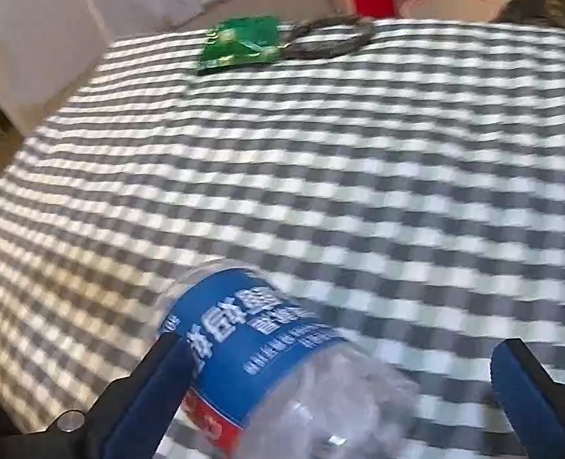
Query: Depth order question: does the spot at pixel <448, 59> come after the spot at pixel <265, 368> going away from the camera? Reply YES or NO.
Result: YES
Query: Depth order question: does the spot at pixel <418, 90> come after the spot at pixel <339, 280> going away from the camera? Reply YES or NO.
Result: YES
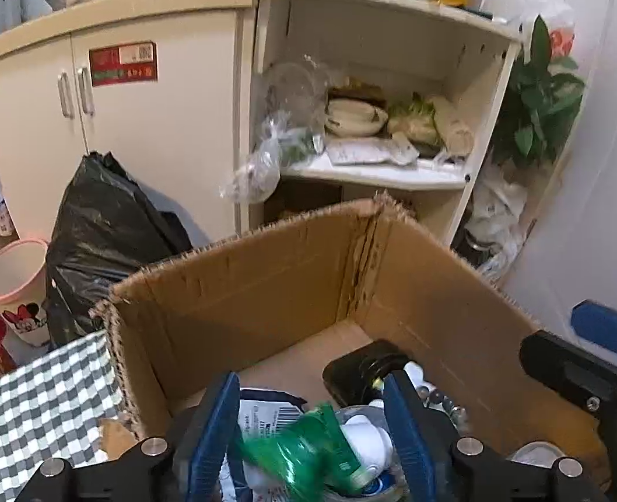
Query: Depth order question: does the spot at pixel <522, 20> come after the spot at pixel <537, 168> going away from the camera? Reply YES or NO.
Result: NO
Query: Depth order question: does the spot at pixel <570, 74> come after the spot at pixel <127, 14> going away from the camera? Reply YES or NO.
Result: YES
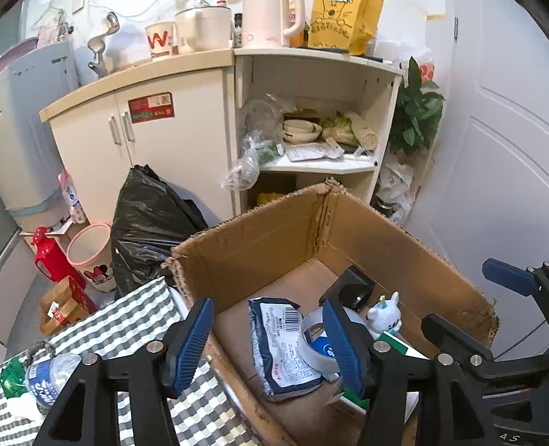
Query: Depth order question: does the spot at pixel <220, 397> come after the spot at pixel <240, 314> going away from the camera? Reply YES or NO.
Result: NO
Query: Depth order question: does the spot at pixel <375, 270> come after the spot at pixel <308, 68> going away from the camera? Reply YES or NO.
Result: NO
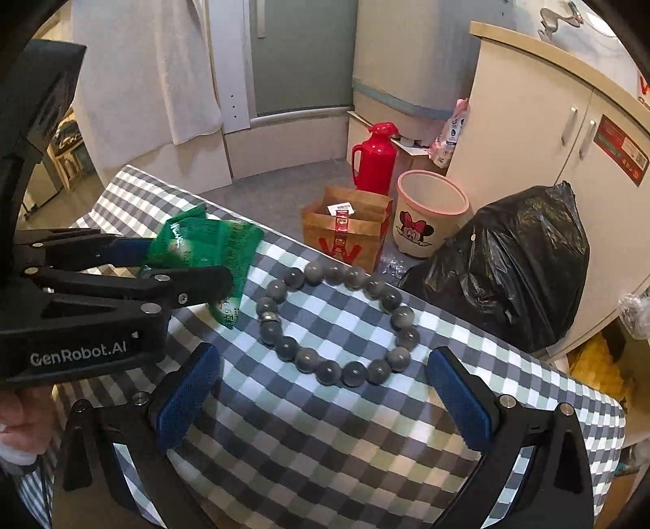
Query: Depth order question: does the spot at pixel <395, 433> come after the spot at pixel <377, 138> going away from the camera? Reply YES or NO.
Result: NO
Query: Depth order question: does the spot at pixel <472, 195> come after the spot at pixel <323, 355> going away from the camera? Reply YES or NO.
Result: YES
